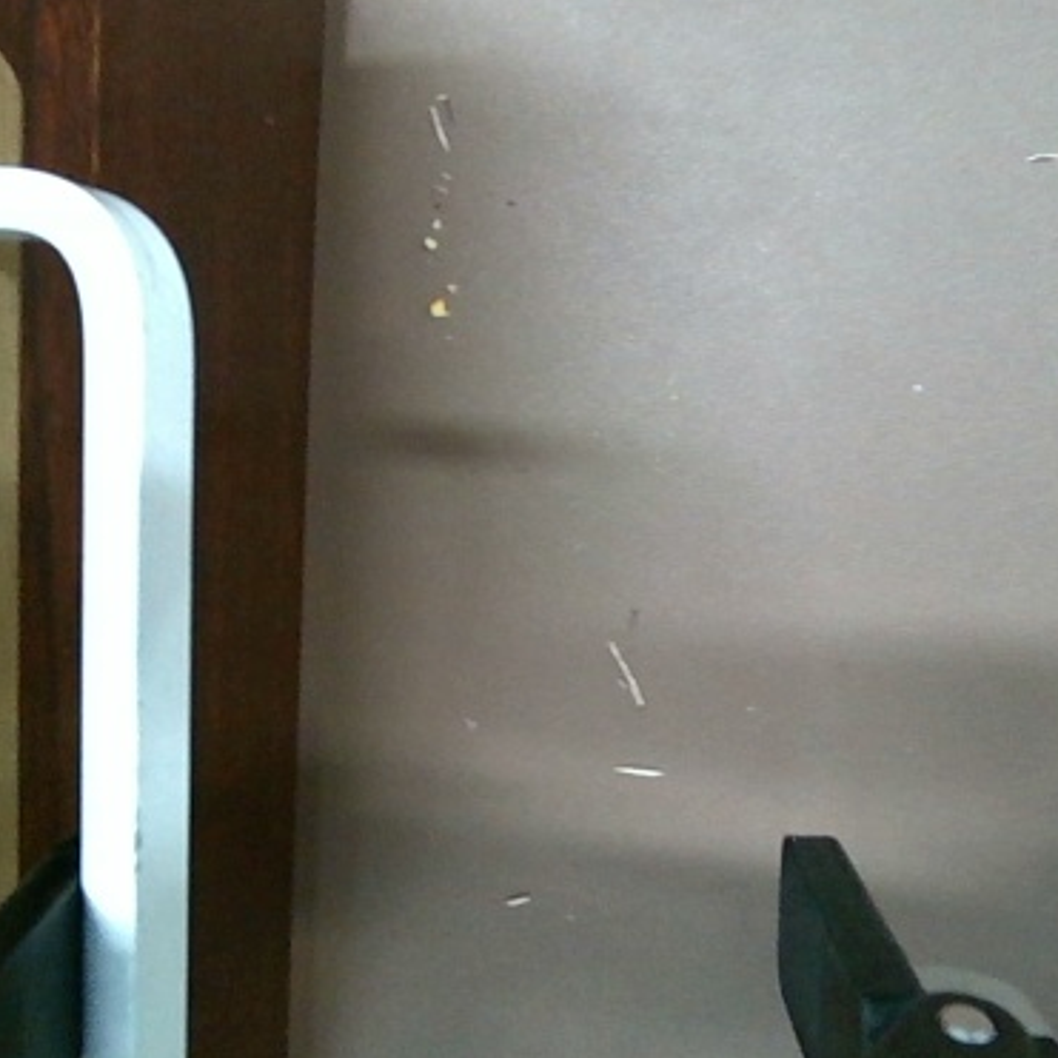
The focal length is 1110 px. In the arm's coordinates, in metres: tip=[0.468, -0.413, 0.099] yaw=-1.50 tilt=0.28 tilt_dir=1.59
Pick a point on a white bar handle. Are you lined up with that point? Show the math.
White bar handle: pixel (141, 605)
Where the gripper would land: (609, 667)
Gap right in the picture ≈ -0.026 m
Gap up in the picture ≈ 0.045 m
Picture right, in the arm's axes = (cos(yaw), sin(yaw)) = (cos(-1.50), sin(-1.50)) = (0.071, -0.997)
Picture up, in the arm's axes = (-sin(yaw), cos(yaw)) = (0.997, 0.071)
Move = gap right × picture right + gap up × picture up = -0.026 × (0.071, -0.997) + 0.045 × (0.997, 0.071) = (0.043, 0.029) m
Target = tip + move = (0.468, -0.413) + (0.043, 0.029) = (0.511, -0.384) m
Length of the move = √(0.043² + 0.029²) = 0.052 m
Lined up (within 0.02 m)? 0.052 ≥ 0.02, so no
